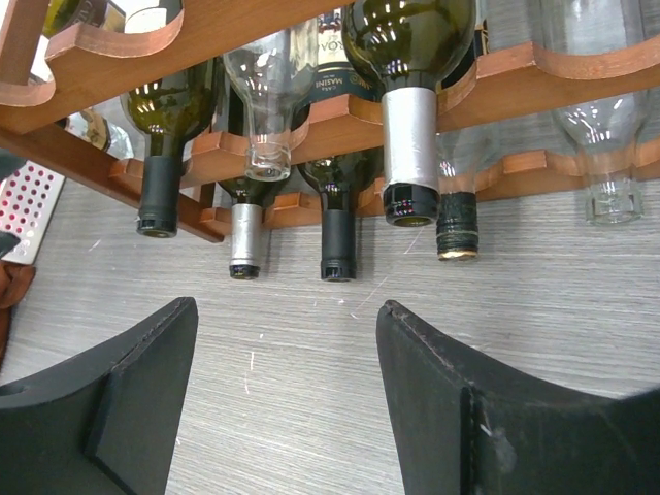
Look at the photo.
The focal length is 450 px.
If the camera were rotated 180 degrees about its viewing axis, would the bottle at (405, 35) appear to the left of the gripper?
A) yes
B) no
A
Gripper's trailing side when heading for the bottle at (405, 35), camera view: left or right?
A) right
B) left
B
